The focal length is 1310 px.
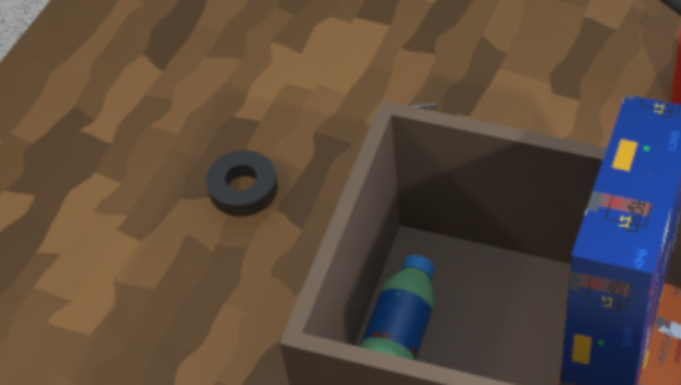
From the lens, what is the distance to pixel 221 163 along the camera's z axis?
1.335 metres

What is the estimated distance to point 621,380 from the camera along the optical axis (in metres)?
1.002

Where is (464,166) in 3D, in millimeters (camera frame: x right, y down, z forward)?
(112, -24, 1181)

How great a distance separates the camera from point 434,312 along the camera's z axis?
1.225 m

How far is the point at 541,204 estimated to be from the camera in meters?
1.186

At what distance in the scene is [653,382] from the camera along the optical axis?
1.090 metres

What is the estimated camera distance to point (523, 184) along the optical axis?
1.172m

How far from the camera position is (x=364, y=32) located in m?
1.456

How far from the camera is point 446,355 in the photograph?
1196mm

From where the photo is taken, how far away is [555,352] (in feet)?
3.898
